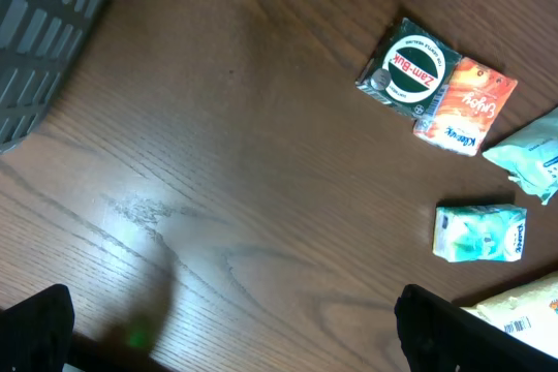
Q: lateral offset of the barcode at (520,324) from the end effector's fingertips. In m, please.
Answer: Maybe 0.325 m to the right.
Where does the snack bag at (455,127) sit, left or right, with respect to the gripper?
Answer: Right.
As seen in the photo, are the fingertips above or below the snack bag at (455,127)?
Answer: In the photo, the fingertips are below the snack bag at (455,127).
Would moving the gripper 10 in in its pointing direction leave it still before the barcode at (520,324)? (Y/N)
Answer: N
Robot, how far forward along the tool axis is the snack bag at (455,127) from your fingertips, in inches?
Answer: 8.5 in from the fingertips.
